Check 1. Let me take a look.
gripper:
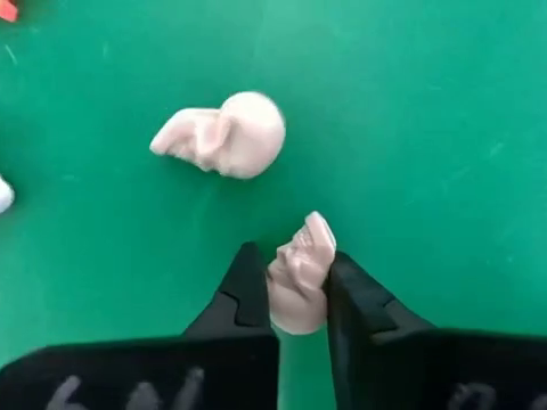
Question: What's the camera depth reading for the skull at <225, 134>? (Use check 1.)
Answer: 10.1 centimetres

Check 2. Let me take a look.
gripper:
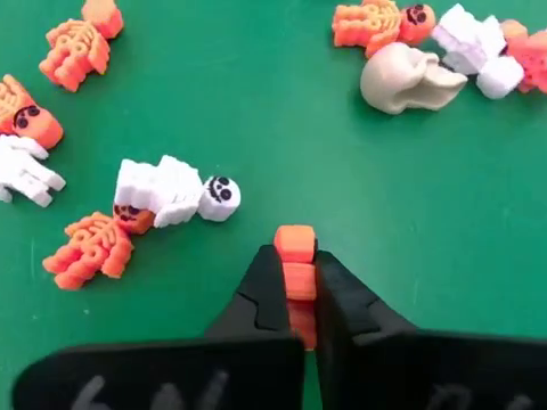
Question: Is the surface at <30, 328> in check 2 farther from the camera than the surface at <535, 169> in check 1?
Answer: no

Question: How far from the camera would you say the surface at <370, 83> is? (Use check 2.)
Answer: 12.5 centimetres

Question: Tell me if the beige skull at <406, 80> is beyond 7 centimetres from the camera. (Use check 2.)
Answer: yes

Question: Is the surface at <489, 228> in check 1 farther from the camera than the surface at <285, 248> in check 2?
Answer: yes

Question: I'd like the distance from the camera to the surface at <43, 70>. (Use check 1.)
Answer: 10.5 centimetres

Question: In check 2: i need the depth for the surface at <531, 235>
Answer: 12.2 centimetres

